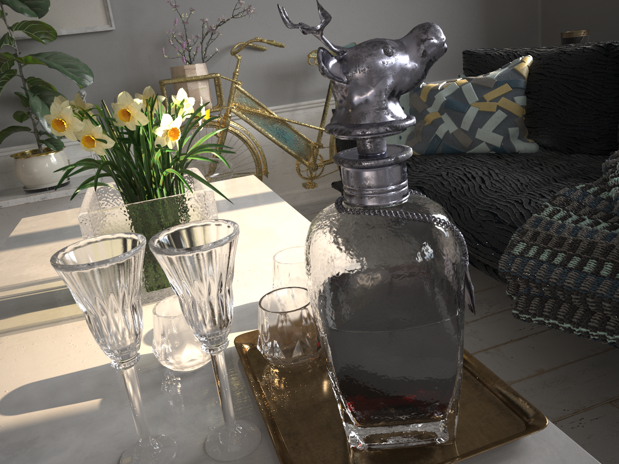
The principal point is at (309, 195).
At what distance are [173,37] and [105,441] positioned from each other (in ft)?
7.77

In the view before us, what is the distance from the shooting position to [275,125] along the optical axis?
2.86 metres

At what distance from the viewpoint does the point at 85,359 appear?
2.43ft

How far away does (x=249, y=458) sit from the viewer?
521 mm

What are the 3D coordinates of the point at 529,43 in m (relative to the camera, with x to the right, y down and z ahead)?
(1.43, -0.99, 3.47)

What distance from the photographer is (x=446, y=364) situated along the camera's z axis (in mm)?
465

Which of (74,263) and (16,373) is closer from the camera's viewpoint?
(74,263)

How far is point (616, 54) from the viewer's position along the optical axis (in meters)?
1.77

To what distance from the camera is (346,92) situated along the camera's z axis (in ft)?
1.47

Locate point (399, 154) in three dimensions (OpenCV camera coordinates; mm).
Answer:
(76, -34, 453)

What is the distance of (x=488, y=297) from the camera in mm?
1819

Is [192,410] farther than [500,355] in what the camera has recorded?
No

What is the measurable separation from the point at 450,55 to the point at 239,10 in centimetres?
133

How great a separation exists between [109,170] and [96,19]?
208 cm

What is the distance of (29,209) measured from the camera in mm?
2750

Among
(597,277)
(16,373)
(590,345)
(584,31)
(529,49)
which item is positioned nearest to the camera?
(16,373)

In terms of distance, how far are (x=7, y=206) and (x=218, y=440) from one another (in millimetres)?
2298

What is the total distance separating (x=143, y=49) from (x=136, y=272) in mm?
2523

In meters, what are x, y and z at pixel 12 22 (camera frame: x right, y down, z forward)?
(-1.40, -0.82, 2.53)

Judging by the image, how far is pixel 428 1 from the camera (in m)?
3.19

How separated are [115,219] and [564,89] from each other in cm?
166

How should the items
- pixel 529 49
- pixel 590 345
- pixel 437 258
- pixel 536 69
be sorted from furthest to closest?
pixel 529 49
pixel 536 69
pixel 590 345
pixel 437 258

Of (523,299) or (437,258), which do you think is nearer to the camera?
(437,258)
